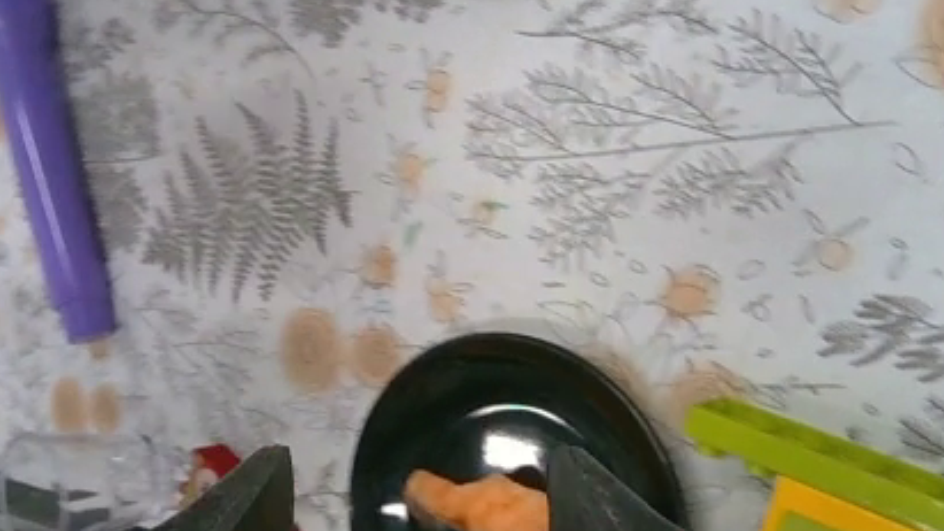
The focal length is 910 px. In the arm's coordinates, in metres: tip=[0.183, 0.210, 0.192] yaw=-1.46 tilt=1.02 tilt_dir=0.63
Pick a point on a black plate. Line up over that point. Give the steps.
Black plate: pixel (481, 403)
Spot straight below the gripper: (776, 397)
Gap right in the picture ≈ -0.107 m
Gap up in the picture ≈ -0.007 m
Picture right, in the arm's axes = (cos(yaw), sin(yaw)) = (cos(-1.46), sin(-1.46)) = (0.111, -0.994)
Picture up, in the arm's axes = (-sin(yaw), cos(yaw)) = (0.994, 0.111)
Move = gap right × picture right + gap up × picture up = -0.107 × (0.111, -0.994) + (-0.007) × (0.994, 0.111) = (-0.019, 0.106) m
New position = tip + move = (0.183, 0.210) + (-0.019, 0.106) = (0.164, 0.316) m
Distance to move = √((-0.019)² + 0.106²) = 0.108 m
Already lined up (within 0.02 m)? 0.108 ≥ 0.02, so no
